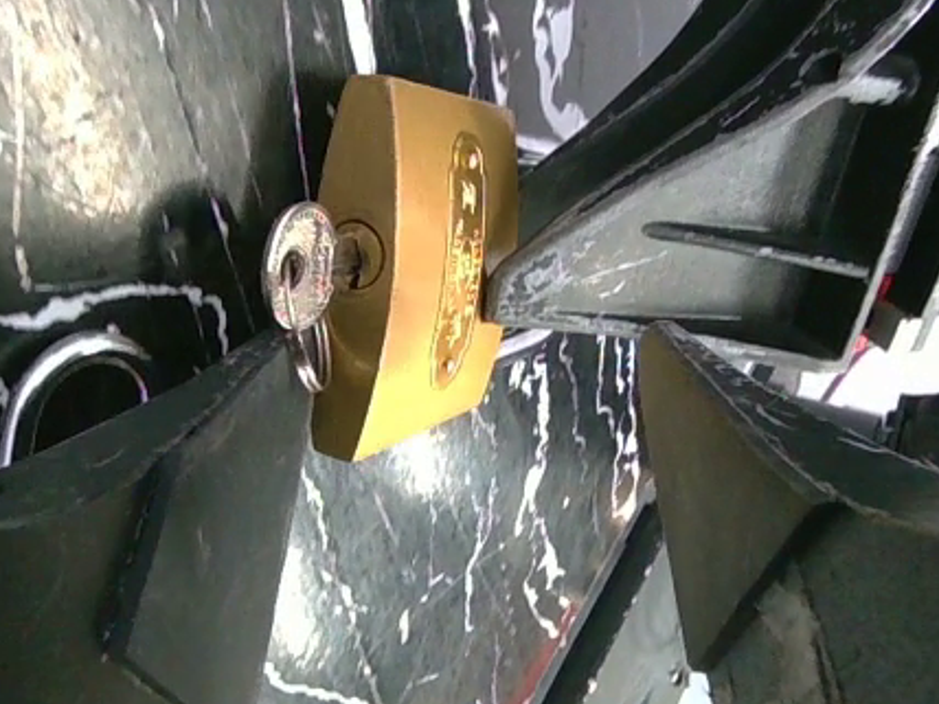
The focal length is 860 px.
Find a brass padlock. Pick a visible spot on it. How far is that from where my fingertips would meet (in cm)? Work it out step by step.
Where the fingertips would meet: at (474, 342), depth: about 14.9 cm
Brass padlock: at (417, 196), depth: about 14.8 cm
Forward = object depth - fingertip depth = 14.8 - 14.9 = -0.1 cm
Right of the fingertips: about -1.0 cm
Down from the fingertips: about -2.5 cm
Distance = sqrt(forward^2 + right^2 + down^2) = sqrt((-0.1)^2 + (-1.0)^2 + (-2.5)^2) = 2.7 cm
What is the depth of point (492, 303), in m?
0.170
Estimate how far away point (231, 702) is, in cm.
10.3
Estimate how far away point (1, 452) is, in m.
0.110
